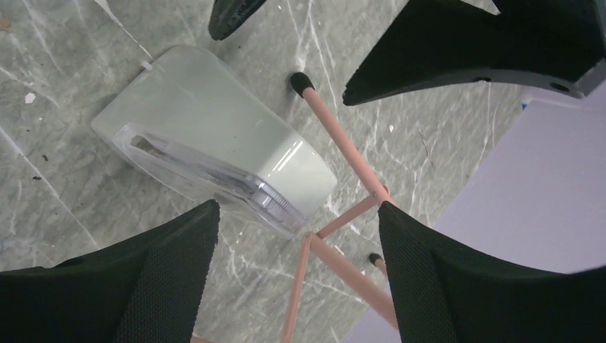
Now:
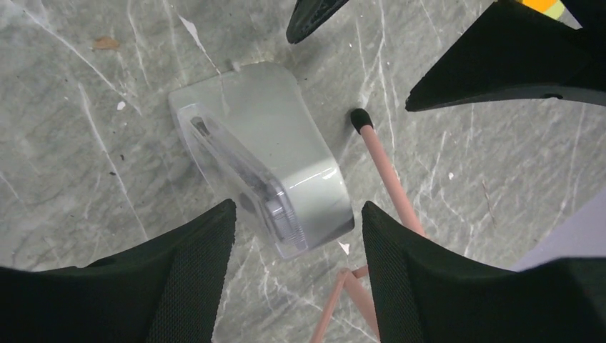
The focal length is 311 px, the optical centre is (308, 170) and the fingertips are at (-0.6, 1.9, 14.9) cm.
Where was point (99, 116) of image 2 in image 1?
[4, 113]
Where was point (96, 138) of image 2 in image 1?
[6, 140]
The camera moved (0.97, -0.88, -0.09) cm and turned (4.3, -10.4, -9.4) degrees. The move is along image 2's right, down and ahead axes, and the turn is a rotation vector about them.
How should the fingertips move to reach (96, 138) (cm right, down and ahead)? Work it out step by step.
In image 1: (6, 140)
Lens distortion: small
Without the rotation = (6, 140) rotated by (-4.3, 10.4, 9.4) degrees = (107, 128)
Disparity in x = 107 - 96 = 11 px
Pixels from centre = 107 - 308 = -201 px
Depth = (focal length * move right - pixels from centre * move ahead) / disparity = (311 * 0.97 - (-201) * (-0.09)) / 11 = (301.67 - 18.09) / 11 = 283.58 / 11 = 25.8 cm
Right of the camera: about -17.8 cm
Down from the camera: about -2.6 cm
Offset = (right, down, depth) - fingertips = (-17.8, -2.6, 25.8) - (-0.6, 1.9, 14.9) = (-17.2, -4.5, 10.9) cm
Would the fingertips close on that exact spot? no
